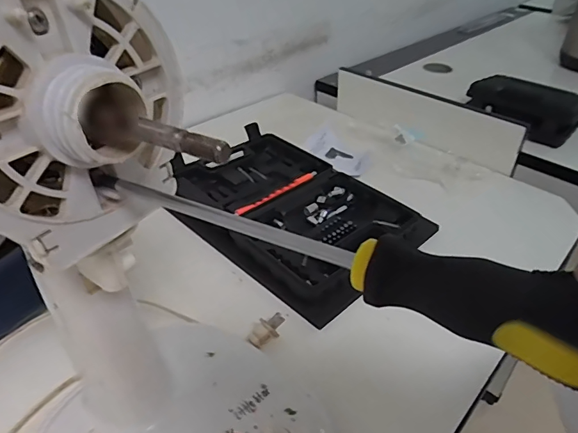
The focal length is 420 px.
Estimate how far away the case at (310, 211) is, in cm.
62.5
